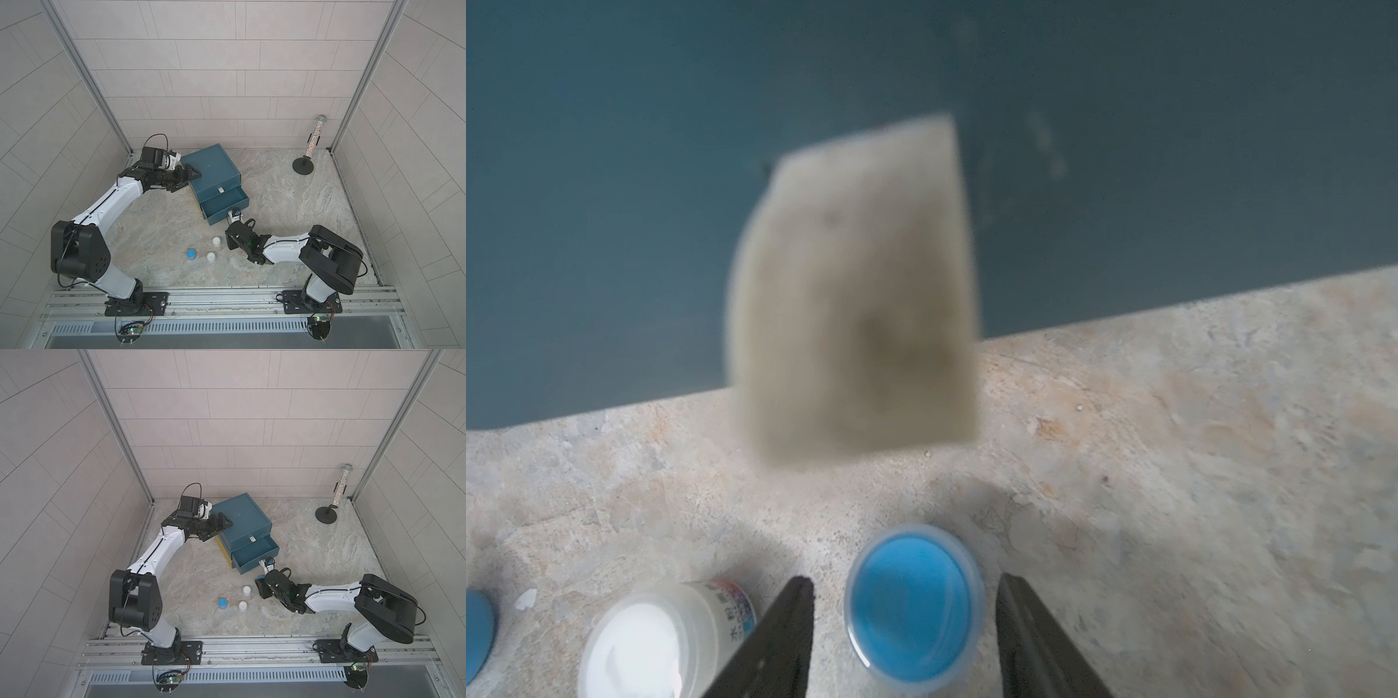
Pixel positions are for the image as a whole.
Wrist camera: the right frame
camera range to the white can at pixel [647, 647] - 4 inches
depth at the surface at [1196, 302] - 6 inches
distant one of the surface at [1089, 369], the surface at [1135, 650] - the surface at [1089, 369]
true distance the upright blue paint can at pixel [913, 611] to the white can at pixel [647, 647] - 3 inches
closest to lens, the surface at [710, 422] or the upright blue paint can at pixel [913, 611] - the upright blue paint can at pixel [913, 611]
the surface at [759, 600] z-depth - 5 inches
